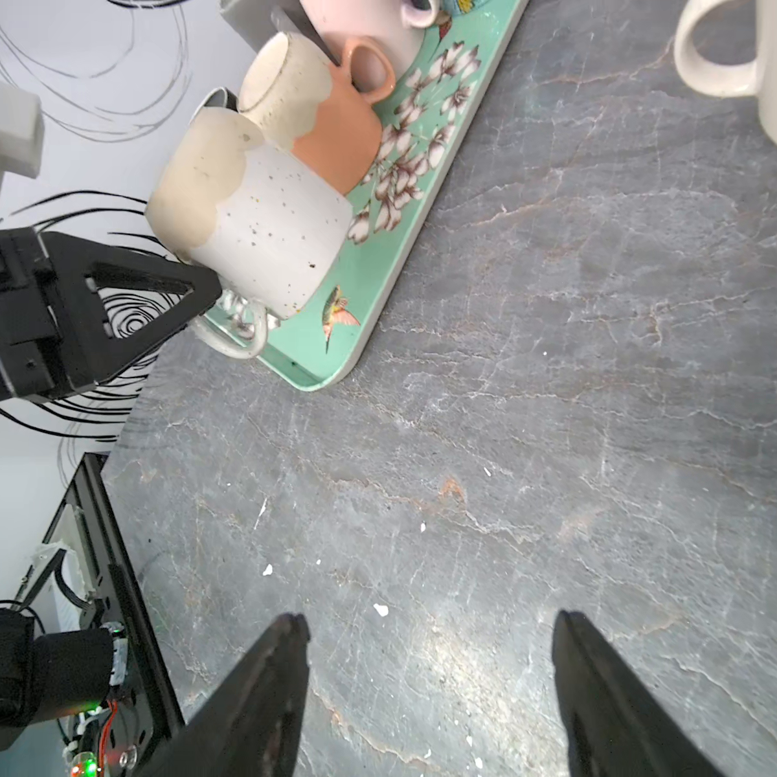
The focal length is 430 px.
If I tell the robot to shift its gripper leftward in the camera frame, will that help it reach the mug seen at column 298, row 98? Yes.
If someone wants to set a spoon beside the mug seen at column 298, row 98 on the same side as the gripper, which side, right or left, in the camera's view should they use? Right.
